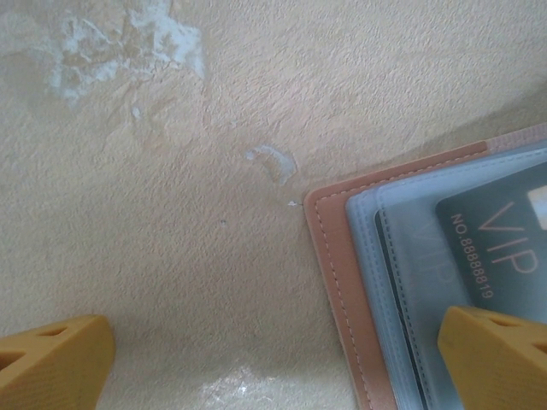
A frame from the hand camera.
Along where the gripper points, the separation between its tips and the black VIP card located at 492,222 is 0.9cm.
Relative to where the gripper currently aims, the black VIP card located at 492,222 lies 5.9cm right and 2.8cm up.
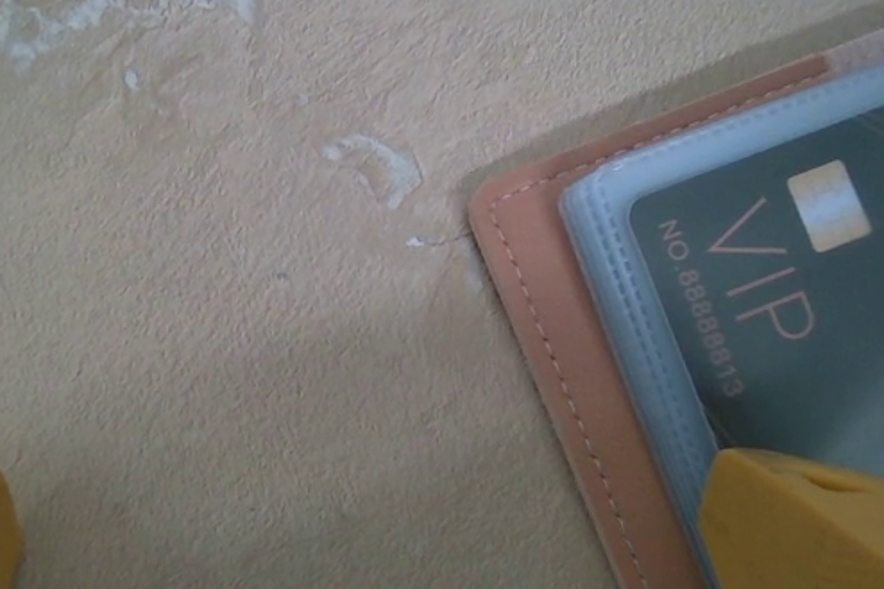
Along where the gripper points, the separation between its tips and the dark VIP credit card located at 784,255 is 1.6cm.
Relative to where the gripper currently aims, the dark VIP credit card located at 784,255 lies 6.0cm right and 2.7cm up.
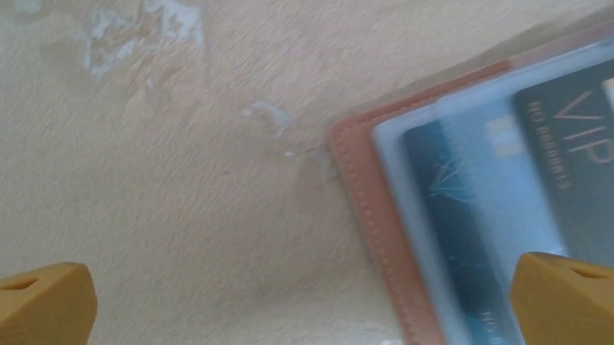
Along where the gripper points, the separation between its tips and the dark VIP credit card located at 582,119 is 3.9cm.
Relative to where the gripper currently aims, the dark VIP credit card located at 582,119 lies 8.1cm right and 2.0cm up.
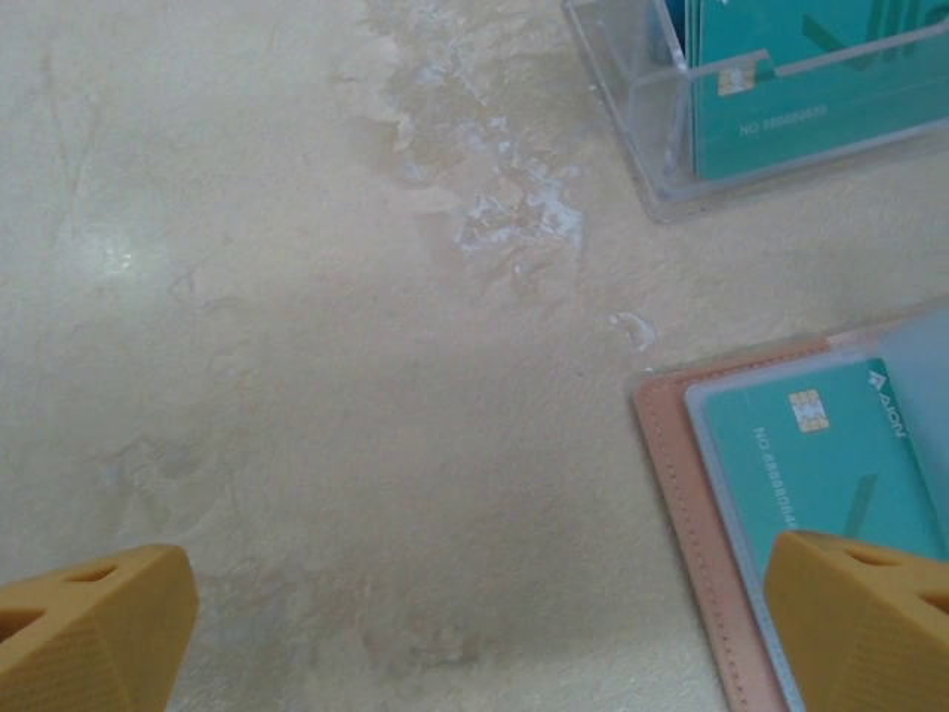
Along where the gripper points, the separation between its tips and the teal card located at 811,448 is 6.1cm.
